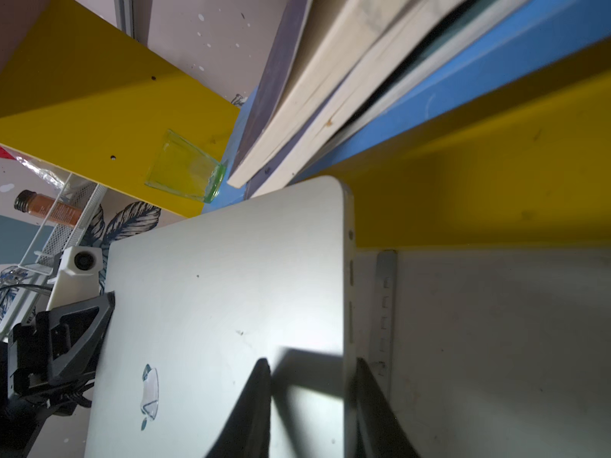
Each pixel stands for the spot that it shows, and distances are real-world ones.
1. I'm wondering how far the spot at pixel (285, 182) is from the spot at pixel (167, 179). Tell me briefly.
Straight line: 0.25 meters.
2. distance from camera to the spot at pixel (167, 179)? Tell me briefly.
Somewhere near 0.31 meters.
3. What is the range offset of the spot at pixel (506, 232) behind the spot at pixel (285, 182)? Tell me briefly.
Estimated 0.04 meters.
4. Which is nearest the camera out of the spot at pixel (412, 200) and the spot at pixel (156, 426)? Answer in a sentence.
I'd say the spot at pixel (156, 426).
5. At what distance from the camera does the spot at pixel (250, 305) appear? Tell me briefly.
Close to 0.11 meters.
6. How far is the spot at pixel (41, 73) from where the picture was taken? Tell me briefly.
Maybe 0.32 meters.
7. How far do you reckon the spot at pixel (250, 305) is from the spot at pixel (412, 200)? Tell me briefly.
Roughly 0.19 meters.
